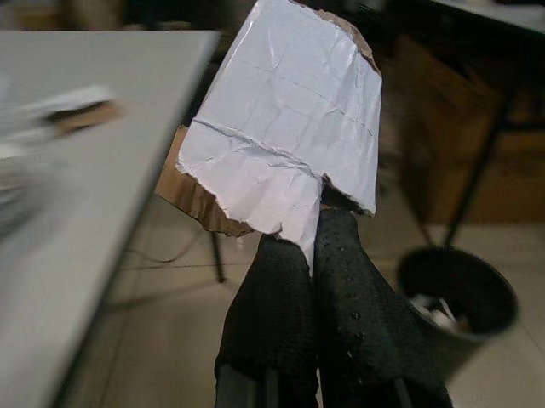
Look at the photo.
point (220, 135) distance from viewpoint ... 93 mm.
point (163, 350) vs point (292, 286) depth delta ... 816 mm.
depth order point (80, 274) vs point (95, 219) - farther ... Point (95, 219).
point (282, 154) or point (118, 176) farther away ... Point (118, 176).
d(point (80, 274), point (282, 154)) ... 174 mm.
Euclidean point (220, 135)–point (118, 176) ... 220 mm.
